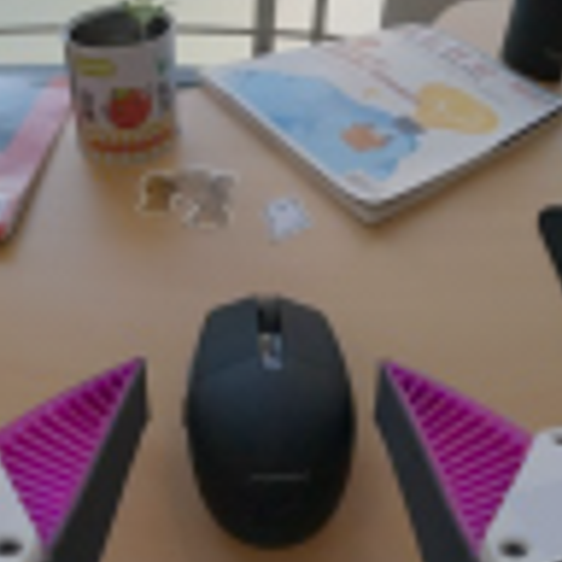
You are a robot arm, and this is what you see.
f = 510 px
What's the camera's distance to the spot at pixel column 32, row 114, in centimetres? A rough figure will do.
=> 34
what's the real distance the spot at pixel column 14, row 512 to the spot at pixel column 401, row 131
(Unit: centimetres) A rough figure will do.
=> 34
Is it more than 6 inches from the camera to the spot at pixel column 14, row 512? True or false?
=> False
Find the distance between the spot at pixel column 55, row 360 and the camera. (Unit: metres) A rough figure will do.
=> 0.22
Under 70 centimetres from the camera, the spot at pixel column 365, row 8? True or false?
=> False
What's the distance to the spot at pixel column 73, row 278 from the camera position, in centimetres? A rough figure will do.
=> 26
